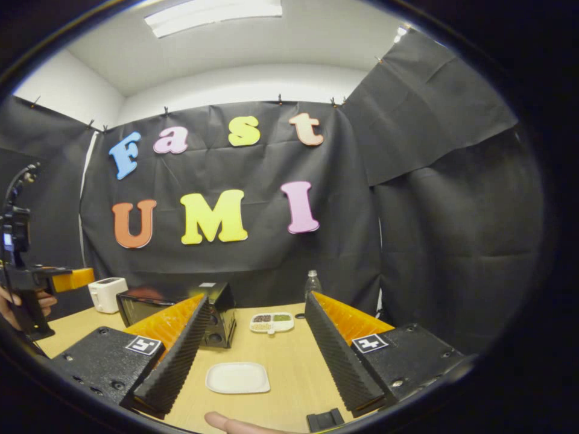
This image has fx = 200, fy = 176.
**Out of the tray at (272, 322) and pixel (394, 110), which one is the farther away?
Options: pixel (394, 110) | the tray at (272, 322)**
pixel (394, 110)

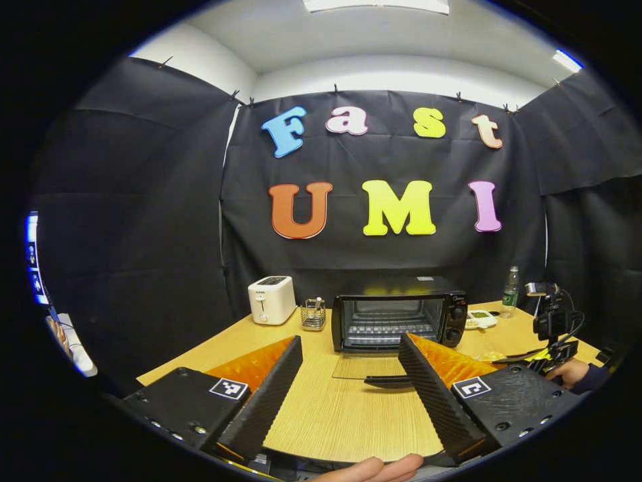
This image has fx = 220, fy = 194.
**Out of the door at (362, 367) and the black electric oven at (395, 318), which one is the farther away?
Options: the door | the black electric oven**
the black electric oven

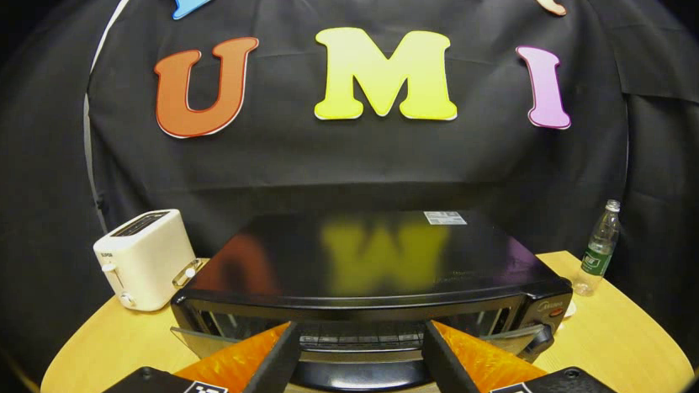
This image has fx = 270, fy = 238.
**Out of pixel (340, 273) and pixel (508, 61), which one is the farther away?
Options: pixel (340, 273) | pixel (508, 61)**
pixel (508, 61)

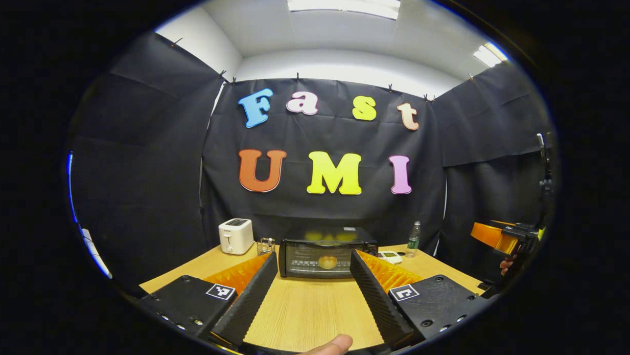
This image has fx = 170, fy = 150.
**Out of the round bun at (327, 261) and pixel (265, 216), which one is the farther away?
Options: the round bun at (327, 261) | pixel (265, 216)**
pixel (265, 216)

